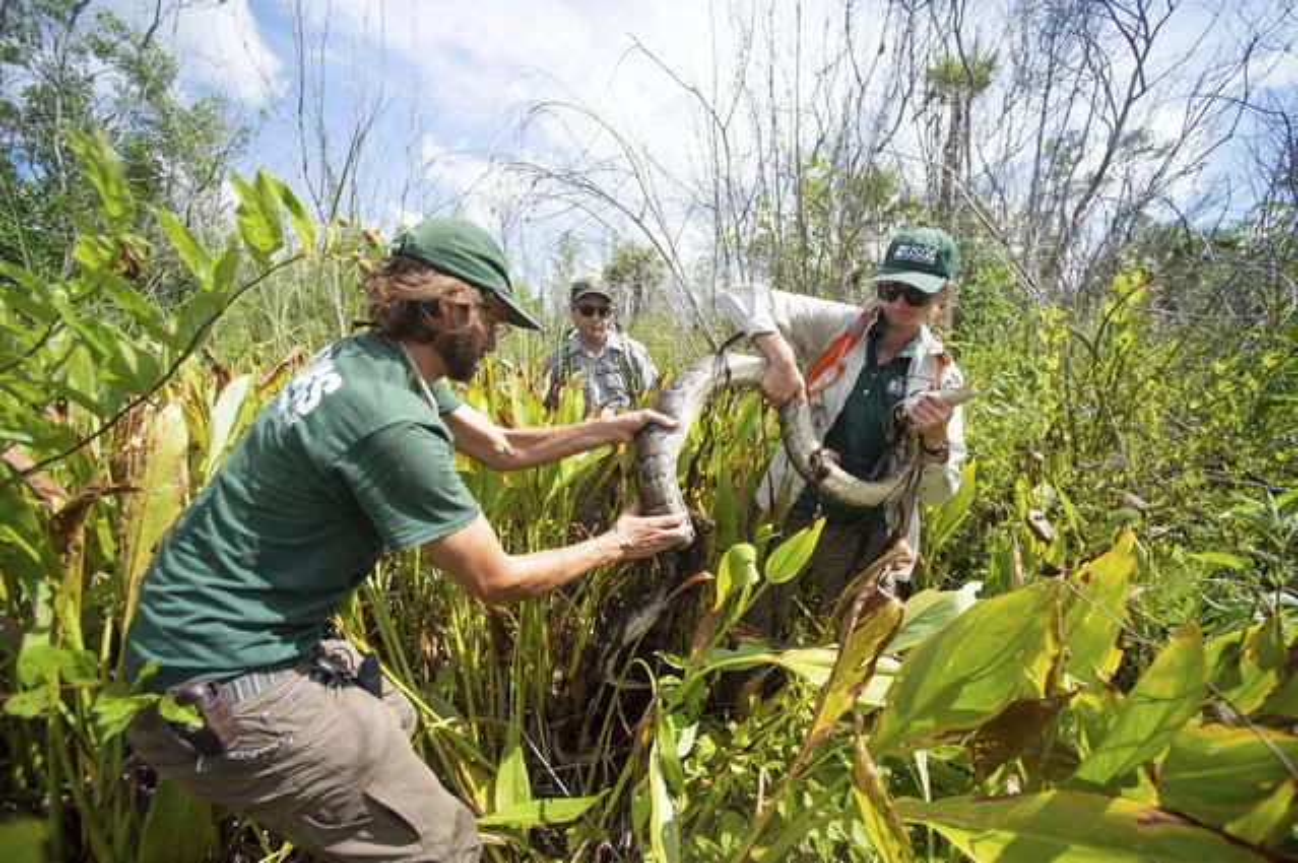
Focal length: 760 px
1. I wonder which is bigger, the green baseball cap at (466, 260) or the dark green t-shirt at (301, 516). Use a full sentence.
The bigger of the two, the green baseball cap at (466, 260) or the dark green t-shirt at (301, 516), is the dark green t-shirt.
2. depth of the dark green t-shirt at (301, 516)
Use a full sentence.
From where the picture was taken, the dark green t-shirt at (301, 516) is about 122 cm away.
3. Figure out whether the yellowing leaf at (971, 669) or the man in background at (860, 403) is nearer the camera. Use a full sentence.
Looking at the man in background at (860, 403) and the yellowing leaf at (971, 669), what sits nearer the lens is the yellowing leaf.
4. Can I get the width of the man in background at (860, 403)? Use a full sentence.
The width across the man in background at (860, 403) works out to 53 cm.
5. From the camera, how far is the green baseball cap at (466, 260)? Use a full sentence.
The camera is separated from the green baseball cap at (466, 260) by 136 cm.
6. Along the viewing direction, how far away is the green broad leaf at (153, 496)? Use a full sentence.
From where the picture was taken, the green broad leaf at (153, 496) is about 132 cm away.
